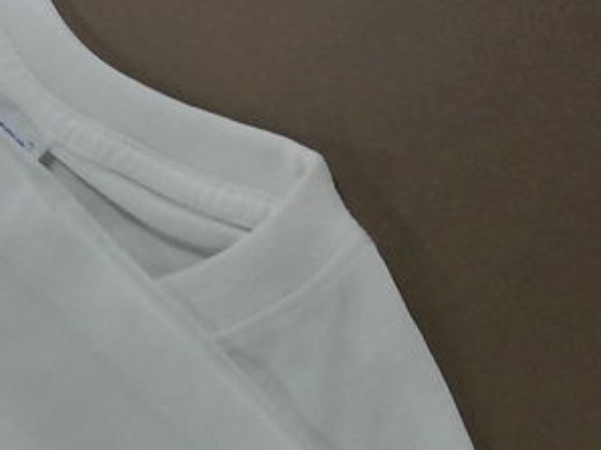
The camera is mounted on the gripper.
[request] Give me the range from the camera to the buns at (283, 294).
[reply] Buns not visible.
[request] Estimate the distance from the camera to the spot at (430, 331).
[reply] Approximately 252 mm.
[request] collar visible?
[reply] Yes.
